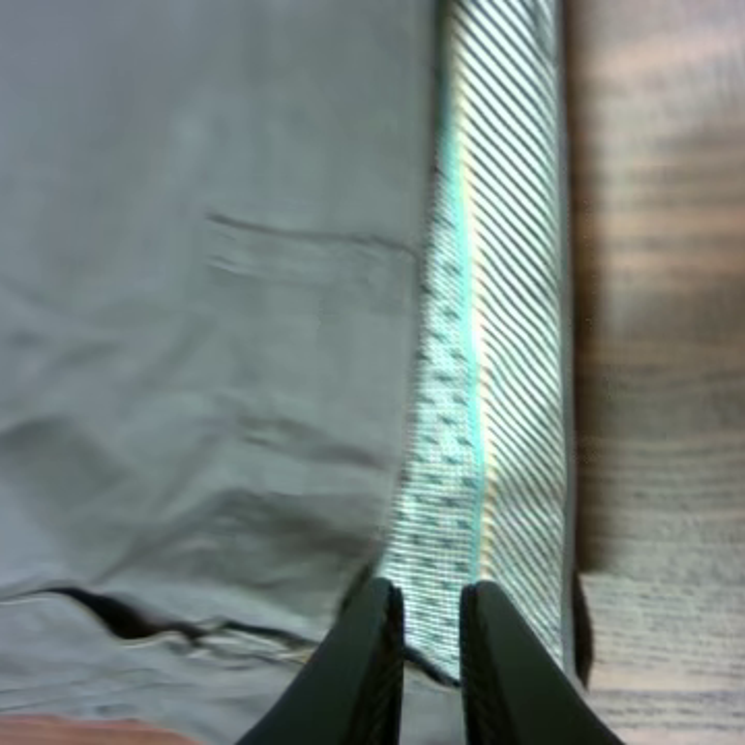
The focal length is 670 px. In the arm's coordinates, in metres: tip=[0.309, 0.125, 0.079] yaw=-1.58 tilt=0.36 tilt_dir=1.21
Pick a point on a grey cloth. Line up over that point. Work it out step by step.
Grey cloth: at (110, 179)
Spot straight below the gripper: (544, 408)
Error right in the picture ≈ -0.141 m
Error up in the picture ≈ 0.056 m
Picture right, in the arm's axes = (cos(yaw), sin(yaw)) = (cos(-1.58), sin(-1.58)) = (-0.009, -1.000)
Picture up, in the arm's axes = (-sin(yaw), cos(yaw)) = (1.000, -0.009)
Move = error right * picture right + error up * picture up = -0.141 * (-0.009, -1.000) + 0.056 * (1.000, -0.009) = (0.057, 0.140) m
New position = tip + move = (0.309, 0.125) + (0.057, 0.140) = (0.366, 0.265) m
Distance to move = sqrt(0.057^2 + 0.140^2) = 0.151 m
Already lined up (within 0.02 m)? 0.151 >= 0.02, so no
